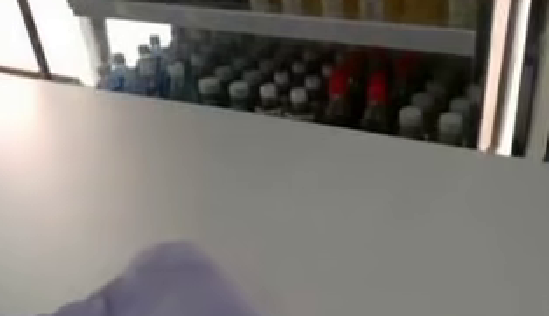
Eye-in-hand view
Query: I'd like the distance from the camera to the spot at 387,100.
Options: 144.6 centimeters | 308.1 centimeters | 211.1 centimeters | 99.1 centimeters
Result: 99.1 centimeters
Query: How far does the spot at 392,199 lie from the point of view of this shot?
Options: 7.9 centimeters | 35.0 centimeters | 73.5 centimeters | 16.7 centimeters
Result: 35.0 centimeters
Query: Please compare the spot at 306,281 and the spot at 20,58 and say which is nearer to the camera.
Options: the spot at 306,281 | the spot at 20,58
Result: the spot at 306,281
Query: What's the range from the camera to the spot at 121,34?
Options: 124.2 centimeters | 220.1 centimeters | 70.1 centimeters
Result: 220.1 centimeters
